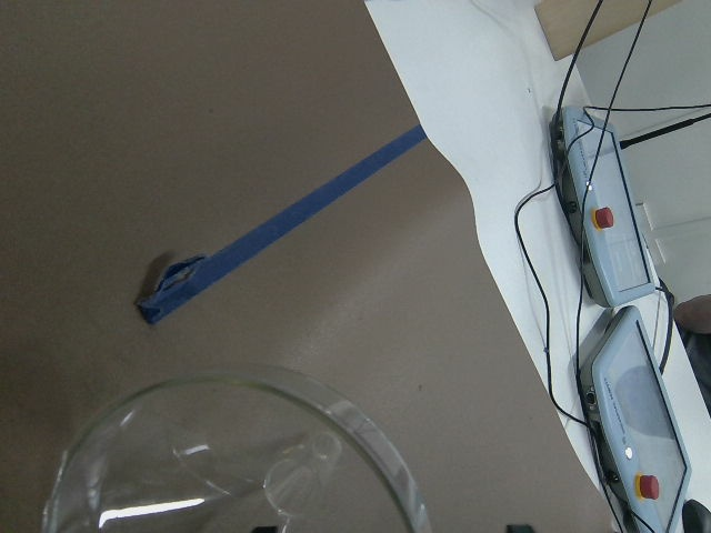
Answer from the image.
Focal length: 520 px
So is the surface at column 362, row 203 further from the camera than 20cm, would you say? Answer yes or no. yes
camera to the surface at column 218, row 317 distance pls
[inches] 8.3in
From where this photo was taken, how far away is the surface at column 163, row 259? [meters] 0.199m
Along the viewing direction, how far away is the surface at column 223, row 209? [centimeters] 22.1cm
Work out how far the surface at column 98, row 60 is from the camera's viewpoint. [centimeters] 19.5cm
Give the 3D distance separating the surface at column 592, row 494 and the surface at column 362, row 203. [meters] 0.308m
